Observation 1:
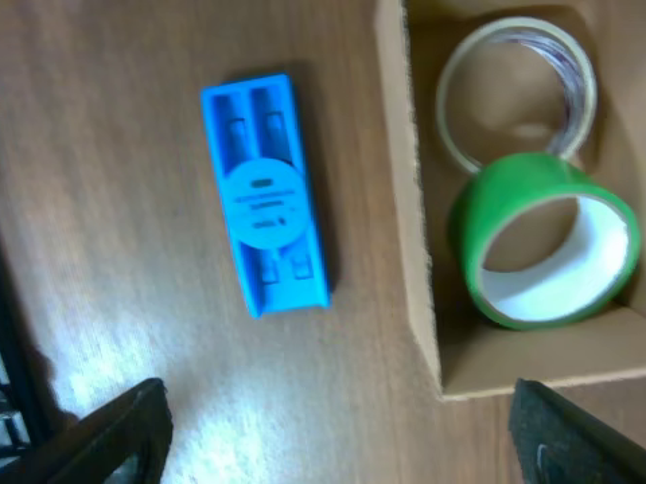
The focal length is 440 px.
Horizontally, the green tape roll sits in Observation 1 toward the right.
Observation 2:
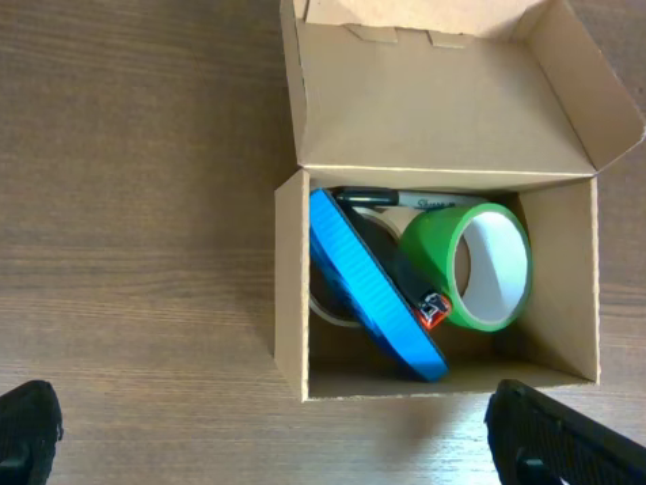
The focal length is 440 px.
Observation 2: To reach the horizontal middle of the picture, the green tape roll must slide left.
